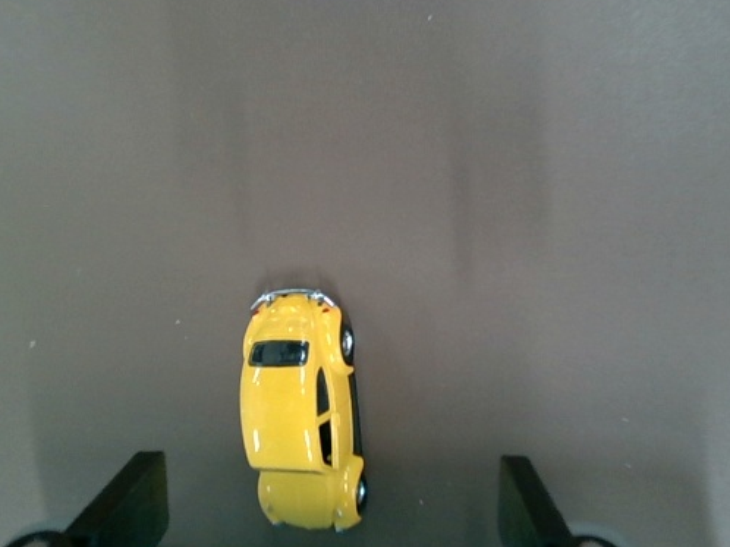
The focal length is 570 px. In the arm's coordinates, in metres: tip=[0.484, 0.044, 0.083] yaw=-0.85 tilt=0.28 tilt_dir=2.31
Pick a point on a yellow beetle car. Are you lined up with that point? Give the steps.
Yellow beetle car: pixel (299, 409)
Where the gripper would land: (404, 375)
Error right in the picture ≈ -0.033 m
Error up in the picture ≈ -0.004 m
Picture right, in the arm's axes = (cos(yaw), sin(yaw)) = (cos(-0.85), sin(-0.85)) = (0.660, -0.751)
Picture up, in the arm's axes = (-sin(yaw), cos(yaw)) = (0.751, 0.660)
Move = error right × picture right + error up × picture up = -0.033 × (0.660, -0.751) + (-0.004) × (0.751, 0.660) = (-0.025, 0.022) m
New position = tip + move = (0.484, 0.044) + (-0.025, 0.022) = (0.459, 0.066) m
Distance to move = √((-0.025)² + 0.022²) = 0.033 m
Lined up (within 0.02 m)? 0.033 ≥ 0.02, so no
